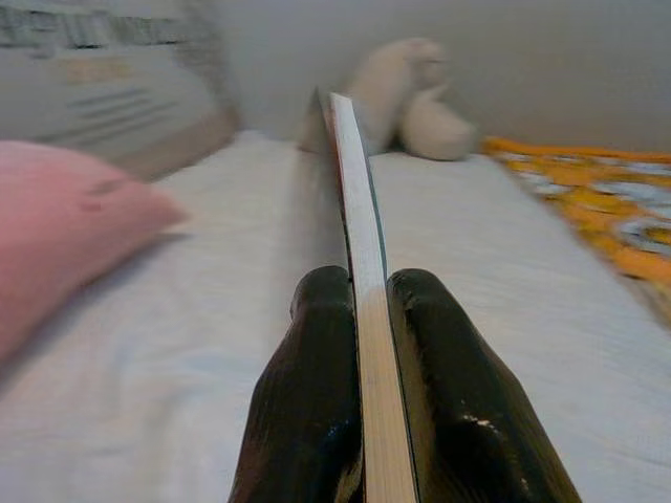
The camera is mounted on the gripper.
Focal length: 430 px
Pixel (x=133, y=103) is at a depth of 81.9cm.
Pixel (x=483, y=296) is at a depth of 50.3cm.
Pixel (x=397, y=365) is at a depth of 7.7cm.
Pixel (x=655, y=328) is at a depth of 45.8cm.
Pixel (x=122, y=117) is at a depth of 78.7cm.
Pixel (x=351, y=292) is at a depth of 8.8cm.
